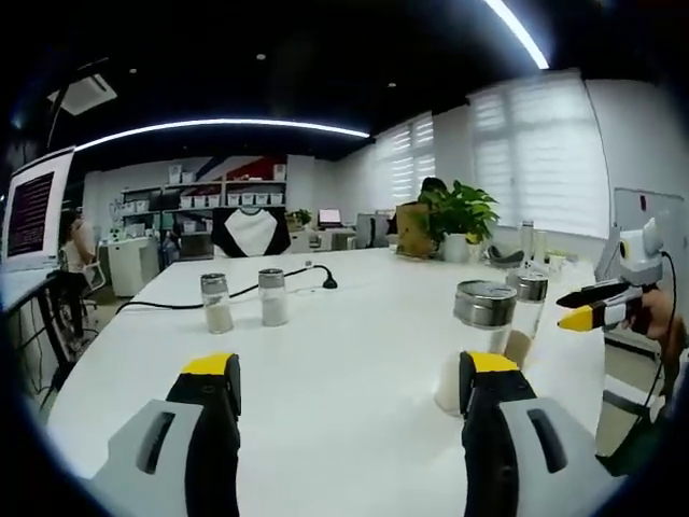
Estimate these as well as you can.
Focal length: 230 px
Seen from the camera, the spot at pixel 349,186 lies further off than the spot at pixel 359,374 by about 4755 mm.
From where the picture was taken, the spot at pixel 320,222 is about 3313 mm away.
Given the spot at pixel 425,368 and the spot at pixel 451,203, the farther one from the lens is the spot at pixel 451,203.
